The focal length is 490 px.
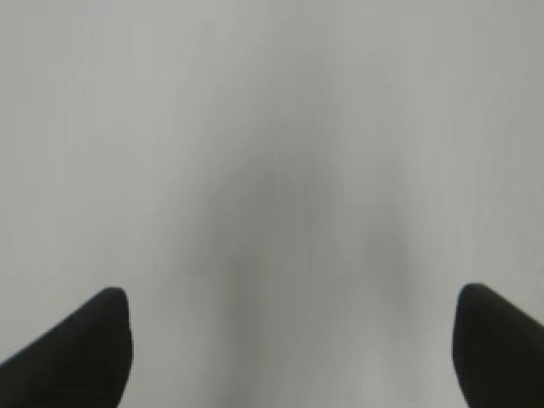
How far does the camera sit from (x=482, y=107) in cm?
28.0

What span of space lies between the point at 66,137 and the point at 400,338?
0.247 m

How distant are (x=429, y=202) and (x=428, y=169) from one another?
0.019 m

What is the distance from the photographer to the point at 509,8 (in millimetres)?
293

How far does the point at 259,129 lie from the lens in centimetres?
30.6

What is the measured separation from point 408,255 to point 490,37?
14.2cm

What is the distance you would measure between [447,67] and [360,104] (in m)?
0.056

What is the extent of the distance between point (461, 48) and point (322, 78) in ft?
0.278

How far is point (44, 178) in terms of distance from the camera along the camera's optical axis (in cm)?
32.9

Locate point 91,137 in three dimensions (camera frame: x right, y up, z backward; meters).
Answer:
(-0.121, 0.045, -0.330)

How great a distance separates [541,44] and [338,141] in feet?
0.430

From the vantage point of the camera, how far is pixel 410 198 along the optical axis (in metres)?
0.275

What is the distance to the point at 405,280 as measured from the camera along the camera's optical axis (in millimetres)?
263

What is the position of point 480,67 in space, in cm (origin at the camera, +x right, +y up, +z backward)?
(12.3, 8.1, -28.7)

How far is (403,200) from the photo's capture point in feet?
0.903

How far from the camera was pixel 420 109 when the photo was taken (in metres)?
0.287

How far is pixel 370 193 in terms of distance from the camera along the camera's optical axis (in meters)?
0.280

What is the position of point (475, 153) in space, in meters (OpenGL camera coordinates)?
(0.114, 0.029, -0.274)
